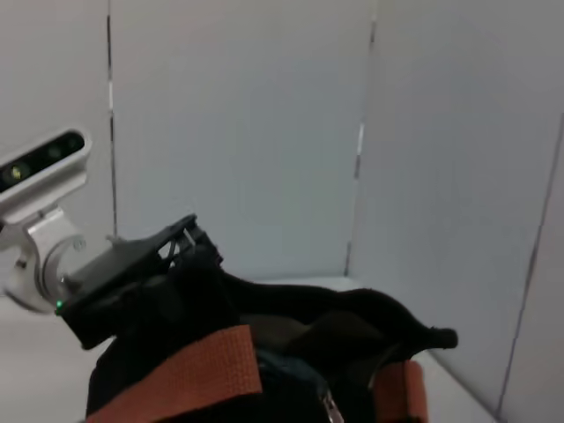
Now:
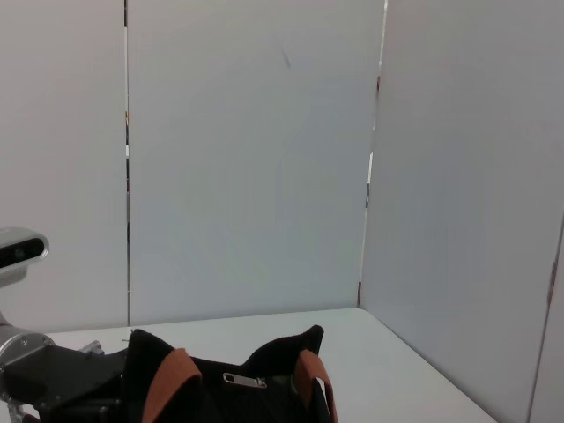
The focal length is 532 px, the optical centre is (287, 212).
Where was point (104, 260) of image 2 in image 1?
[92, 228]
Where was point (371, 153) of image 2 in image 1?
[362, 124]
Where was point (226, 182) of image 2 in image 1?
[214, 152]
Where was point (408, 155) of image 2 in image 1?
[398, 127]
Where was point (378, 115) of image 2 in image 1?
[370, 83]
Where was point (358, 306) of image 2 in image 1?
[346, 274]
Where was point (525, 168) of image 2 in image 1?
[511, 148]
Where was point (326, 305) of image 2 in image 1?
[314, 273]
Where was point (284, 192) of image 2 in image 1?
[273, 162]
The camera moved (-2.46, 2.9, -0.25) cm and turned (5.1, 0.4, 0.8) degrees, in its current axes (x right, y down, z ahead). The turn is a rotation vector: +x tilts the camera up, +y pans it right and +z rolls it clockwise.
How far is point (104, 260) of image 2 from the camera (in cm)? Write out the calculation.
Same point in image 1: (92, 228)
Lens distortion: small
Without the rotation = (92, 228) rotated by (-5.1, -0.4, -0.8) degrees = (87, 279)
Parallax in y = 279 - 260 = 19 px
Pixels from centre = 279 - 212 = 67 px
Depth = (focal length * move down - pixels from centre * move ahead) / parallax = (532 * 2.9 - 67 * (-0.25)) / 19 = (1542.8 - (-16.75)) / 19 = 1559.55 / 19 = 82.1 cm
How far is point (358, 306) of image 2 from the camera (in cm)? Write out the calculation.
Same point in image 1: (346, 274)
Lens distortion: small
Without the rotation = (346, 274) rotated by (-5.1, -0.4, -0.8) degrees = (344, 322)
Parallax in y = 322 - 306 = 16 px
Pixels from centre = 322 - 212 = 110 px
Depth = (focal length * move down - pixels from centre * move ahead) / parallax = (532 * 2.9 - 110 * (-0.25)) / 16 = (1542.8 - (-27.5)) / 16 = 1570.3 / 16 = 98.1 cm
